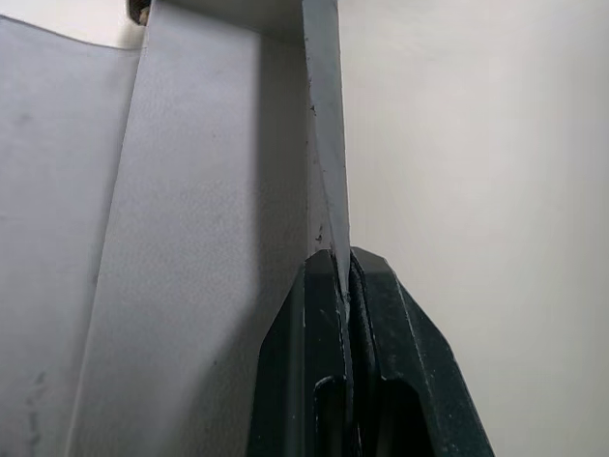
Q: Tell me how far into the scene pixel (x=90, y=371) sits, measured from the camera.
A: 83 mm from the camera.
Q: Report the depth value at pixel (x=148, y=29).
A: 132 mm, roughly.
Q: Is distance camera to pixel (x=86, y=213) smaller than 43 mm? Return a boolean.
A: False
